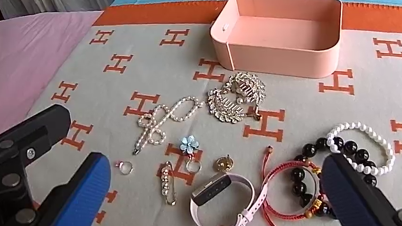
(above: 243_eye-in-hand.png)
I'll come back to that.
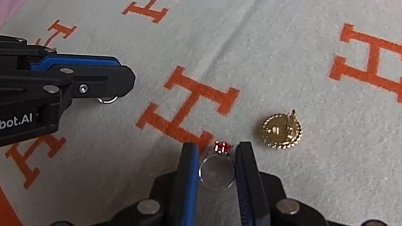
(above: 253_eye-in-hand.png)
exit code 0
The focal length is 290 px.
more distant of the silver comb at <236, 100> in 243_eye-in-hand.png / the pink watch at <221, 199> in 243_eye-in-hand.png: silver comb
